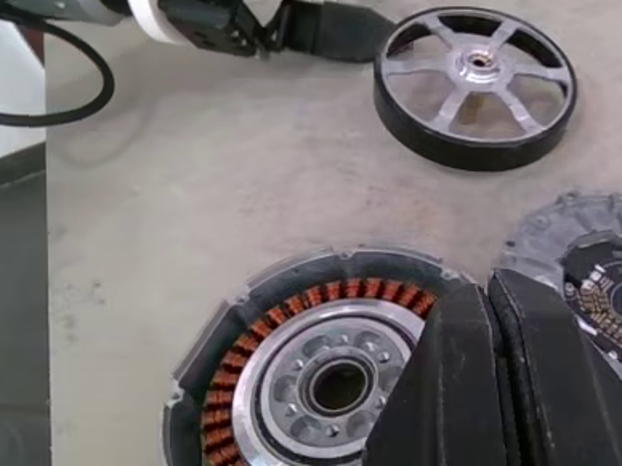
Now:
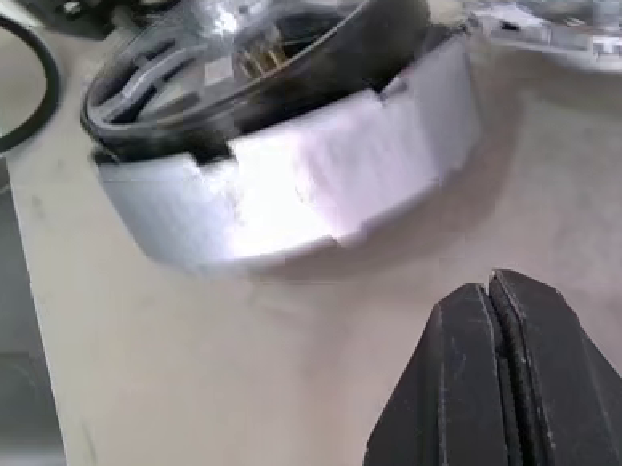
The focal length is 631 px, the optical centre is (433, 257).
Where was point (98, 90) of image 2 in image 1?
moved
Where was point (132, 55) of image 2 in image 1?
moved
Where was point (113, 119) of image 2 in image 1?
moved
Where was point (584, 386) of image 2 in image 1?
on the gripper
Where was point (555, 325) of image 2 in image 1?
on the gripper
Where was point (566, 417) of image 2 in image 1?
on the gripper
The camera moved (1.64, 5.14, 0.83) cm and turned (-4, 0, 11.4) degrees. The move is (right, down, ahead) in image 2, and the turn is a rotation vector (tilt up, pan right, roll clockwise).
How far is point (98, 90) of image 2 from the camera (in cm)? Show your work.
Match in image 1: it moved, so can't triangulate
Depth by eye ≈ 14.2 cm
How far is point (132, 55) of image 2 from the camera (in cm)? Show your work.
Match in image 1: it moved, so can't triangulate
Depth by eye ≈ 14.9 cm
